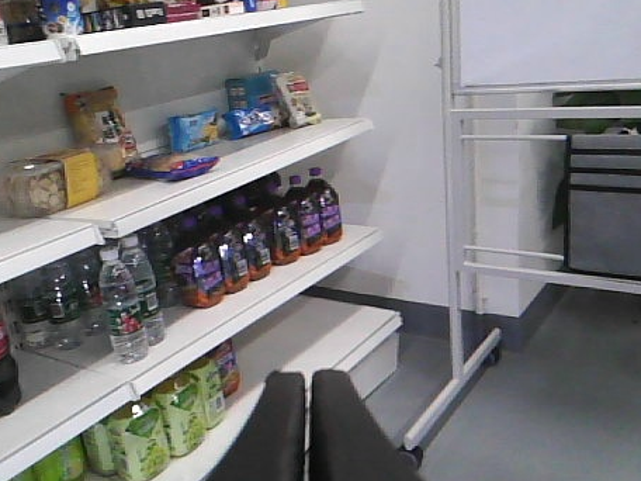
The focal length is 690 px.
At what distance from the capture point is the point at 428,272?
208.7 centimetres

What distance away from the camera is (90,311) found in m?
1.437

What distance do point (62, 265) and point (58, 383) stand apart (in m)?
0.263

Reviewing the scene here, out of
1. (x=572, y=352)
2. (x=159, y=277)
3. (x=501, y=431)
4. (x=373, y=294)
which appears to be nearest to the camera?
(x=159, y=277)

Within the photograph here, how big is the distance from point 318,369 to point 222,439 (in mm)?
335

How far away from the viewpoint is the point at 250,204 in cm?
165.8

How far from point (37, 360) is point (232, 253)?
45.2 cm

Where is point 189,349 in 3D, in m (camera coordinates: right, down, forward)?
(-0.256, 0.212, 1.337)

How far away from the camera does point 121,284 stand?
1256 mm

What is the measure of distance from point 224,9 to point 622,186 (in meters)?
0.867

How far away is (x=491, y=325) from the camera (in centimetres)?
204.3

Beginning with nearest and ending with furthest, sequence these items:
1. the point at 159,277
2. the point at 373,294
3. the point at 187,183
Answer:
the point at 187,183 → the point at 159,277 → the point at 373,294

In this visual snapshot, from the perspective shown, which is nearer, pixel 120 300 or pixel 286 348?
pixel 120 300

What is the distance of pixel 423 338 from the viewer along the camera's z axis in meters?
2.172

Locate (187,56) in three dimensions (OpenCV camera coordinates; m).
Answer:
(-0.332, -0.457, 1.730)

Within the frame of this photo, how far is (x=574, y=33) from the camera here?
4.401 feet

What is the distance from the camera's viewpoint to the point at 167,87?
1687 millimetres

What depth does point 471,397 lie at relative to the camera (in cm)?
183.4

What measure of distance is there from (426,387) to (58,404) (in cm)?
103.7

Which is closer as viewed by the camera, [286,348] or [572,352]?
[286,348]

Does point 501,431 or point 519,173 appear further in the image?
point 519,173

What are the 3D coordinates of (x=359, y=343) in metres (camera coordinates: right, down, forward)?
(0.099, 0.271, 1.807)

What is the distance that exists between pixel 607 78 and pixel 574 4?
0.151 m
